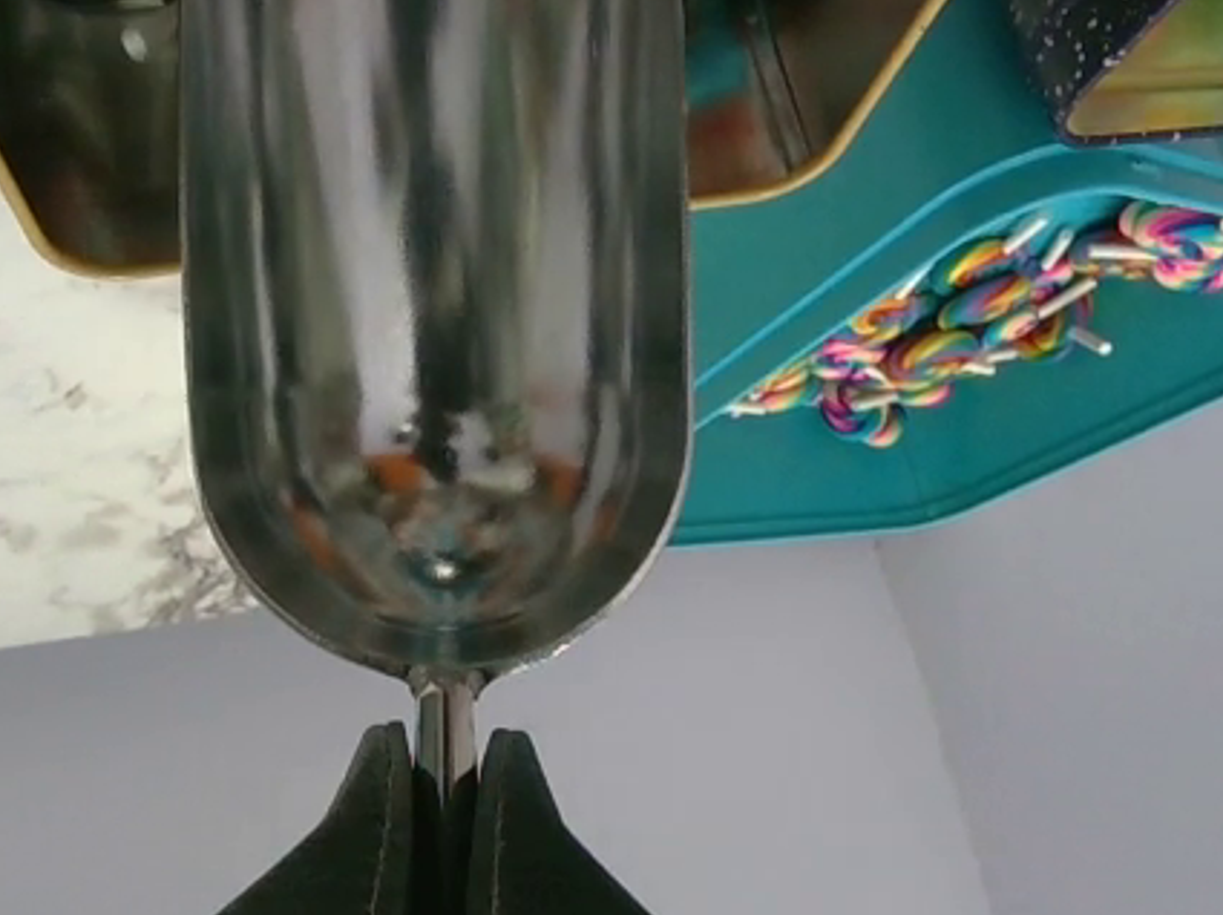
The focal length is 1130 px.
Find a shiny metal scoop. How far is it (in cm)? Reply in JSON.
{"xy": [433, 90], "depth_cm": 10.5}
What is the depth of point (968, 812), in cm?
67.7
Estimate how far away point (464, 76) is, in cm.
10.4
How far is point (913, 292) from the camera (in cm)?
33.4
